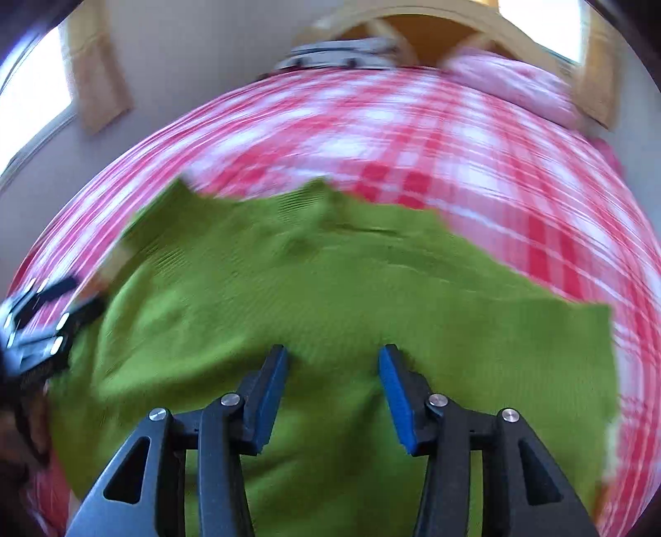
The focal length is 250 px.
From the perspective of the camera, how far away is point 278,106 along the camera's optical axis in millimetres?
443

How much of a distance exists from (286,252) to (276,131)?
280mm

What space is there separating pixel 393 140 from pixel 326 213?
0.619 feet

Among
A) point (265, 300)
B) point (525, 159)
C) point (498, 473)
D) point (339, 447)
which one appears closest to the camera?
point (498, 473)

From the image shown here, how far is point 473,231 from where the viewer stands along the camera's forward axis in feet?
0.590

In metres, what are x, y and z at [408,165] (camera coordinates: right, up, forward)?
(0.081, 0.129, 0.244)

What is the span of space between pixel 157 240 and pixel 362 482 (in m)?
0.216

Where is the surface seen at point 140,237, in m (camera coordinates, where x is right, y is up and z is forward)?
(-0.160, 0.039, 0.162)

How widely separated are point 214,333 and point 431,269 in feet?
0.438

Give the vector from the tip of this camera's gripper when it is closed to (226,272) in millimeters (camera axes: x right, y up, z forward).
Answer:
(-69, 44, 23)

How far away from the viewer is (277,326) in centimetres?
12.6

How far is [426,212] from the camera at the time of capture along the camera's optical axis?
0.616 ft

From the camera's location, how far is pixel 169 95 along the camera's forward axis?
97.8 centimetres

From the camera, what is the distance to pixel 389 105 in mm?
401

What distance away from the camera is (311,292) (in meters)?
0.141

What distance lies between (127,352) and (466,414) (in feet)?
0.590

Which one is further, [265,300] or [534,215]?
[534,215]

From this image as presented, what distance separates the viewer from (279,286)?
0.143 metres

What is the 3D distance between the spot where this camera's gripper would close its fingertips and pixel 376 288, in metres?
0.044

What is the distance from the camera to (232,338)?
12.1 centimetres

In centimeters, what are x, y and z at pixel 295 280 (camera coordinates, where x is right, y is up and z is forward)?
(-2.2, 0.3, 14.6)

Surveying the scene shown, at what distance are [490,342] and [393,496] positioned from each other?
3.69 inches

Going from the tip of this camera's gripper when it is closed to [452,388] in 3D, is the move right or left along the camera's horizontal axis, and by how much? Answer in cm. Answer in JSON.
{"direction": "right", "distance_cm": 5.6}

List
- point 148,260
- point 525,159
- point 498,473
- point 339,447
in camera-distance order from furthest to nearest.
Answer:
1. point 525,159
2. point 148,260
3. point 339,447
4. point 498,473

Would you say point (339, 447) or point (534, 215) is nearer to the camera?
point (339, 447)

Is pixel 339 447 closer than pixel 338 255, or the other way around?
pixel 339 447

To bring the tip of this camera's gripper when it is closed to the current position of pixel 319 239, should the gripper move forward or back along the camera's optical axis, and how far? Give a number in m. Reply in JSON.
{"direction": "forward", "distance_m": 0.041}
